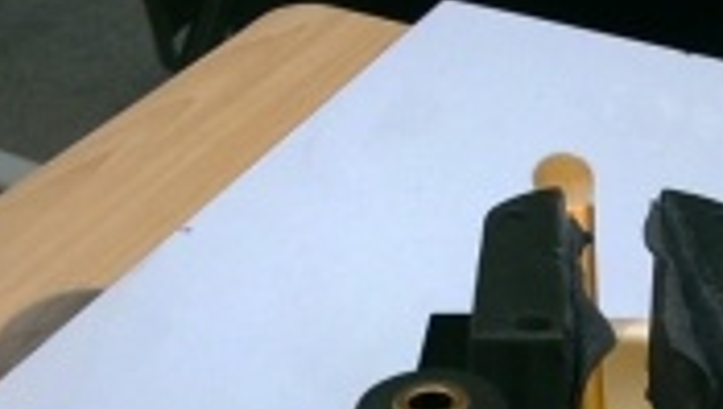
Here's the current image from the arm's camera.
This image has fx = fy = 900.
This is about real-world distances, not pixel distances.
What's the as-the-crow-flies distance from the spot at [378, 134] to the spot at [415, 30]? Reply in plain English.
In the real scene, the spot at [378, 134] and the spot at [415, 30] are separated by 8.8 cm, point to point.
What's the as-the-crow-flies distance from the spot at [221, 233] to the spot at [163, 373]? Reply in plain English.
In the real scene, the spot at [221, 233] and the spot at [163, 373] are separated by 6.6 cm, point to point.
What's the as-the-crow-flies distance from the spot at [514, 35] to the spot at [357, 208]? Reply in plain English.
In the real scene, the spot at [514, 35] and the spot at [357, 208] are separated by 14.4 cm, point to point.
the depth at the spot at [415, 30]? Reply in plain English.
The range from the camera to the spot at [415, 30] is 44.0 cm.
